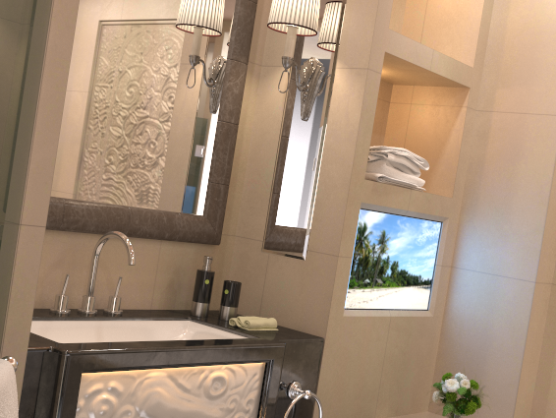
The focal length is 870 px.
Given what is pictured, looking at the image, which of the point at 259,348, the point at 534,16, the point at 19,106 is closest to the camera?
the point at 19,106

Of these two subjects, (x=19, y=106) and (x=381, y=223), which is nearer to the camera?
(x=19, y=106)

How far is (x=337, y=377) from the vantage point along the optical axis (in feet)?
9.92

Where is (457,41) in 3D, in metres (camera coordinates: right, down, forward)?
(0.73, -0.68, 3.51)

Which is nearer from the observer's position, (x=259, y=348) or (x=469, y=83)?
(x=259, y=348)

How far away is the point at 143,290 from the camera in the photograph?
298 cm

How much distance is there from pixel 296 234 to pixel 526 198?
939mm

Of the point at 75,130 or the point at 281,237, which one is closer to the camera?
the point at 75,130

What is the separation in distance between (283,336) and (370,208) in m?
0.57

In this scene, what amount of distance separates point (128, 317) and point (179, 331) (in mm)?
229

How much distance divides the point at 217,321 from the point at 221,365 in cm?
42

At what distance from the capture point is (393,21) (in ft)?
12.0

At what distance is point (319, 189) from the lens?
303 cm

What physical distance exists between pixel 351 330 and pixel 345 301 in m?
0.12

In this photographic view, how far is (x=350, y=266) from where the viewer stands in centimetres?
300

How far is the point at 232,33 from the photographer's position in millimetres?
3107

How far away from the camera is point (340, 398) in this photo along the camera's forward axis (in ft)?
10.0

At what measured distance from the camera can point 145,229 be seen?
2.90 metres

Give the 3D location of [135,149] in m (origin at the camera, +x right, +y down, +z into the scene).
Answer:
(-0.46, -0.19, 2.85)

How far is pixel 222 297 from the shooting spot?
119 inches

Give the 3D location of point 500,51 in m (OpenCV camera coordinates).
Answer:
(0.89, -0.63, 3.46)

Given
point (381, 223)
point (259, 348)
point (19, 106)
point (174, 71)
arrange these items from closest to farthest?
point (19, 106) < point (259, 348) < point (174, 71) < point (381, 223)

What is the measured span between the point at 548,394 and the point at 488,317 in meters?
0.38
